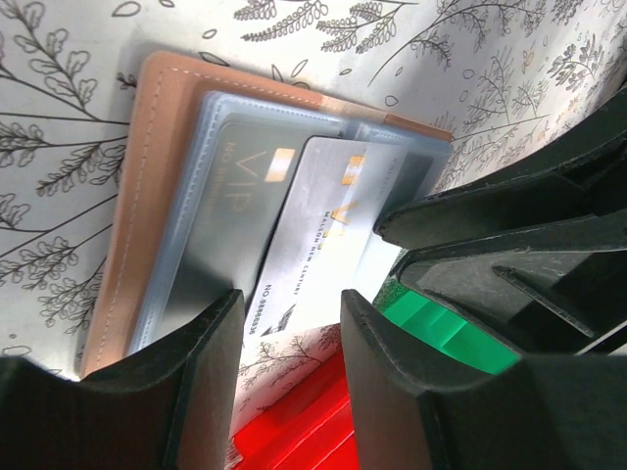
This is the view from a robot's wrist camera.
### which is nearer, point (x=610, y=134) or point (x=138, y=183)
point (x=138, y=183)

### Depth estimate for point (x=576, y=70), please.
approximately 29.9 cm

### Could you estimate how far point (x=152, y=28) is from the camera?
approximately 9.0 cm

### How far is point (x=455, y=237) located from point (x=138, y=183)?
approximately 13.7 cm

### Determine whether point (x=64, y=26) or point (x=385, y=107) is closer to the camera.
point (x=64, y=26)

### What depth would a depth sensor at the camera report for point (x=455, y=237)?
approximately 18.8 cm

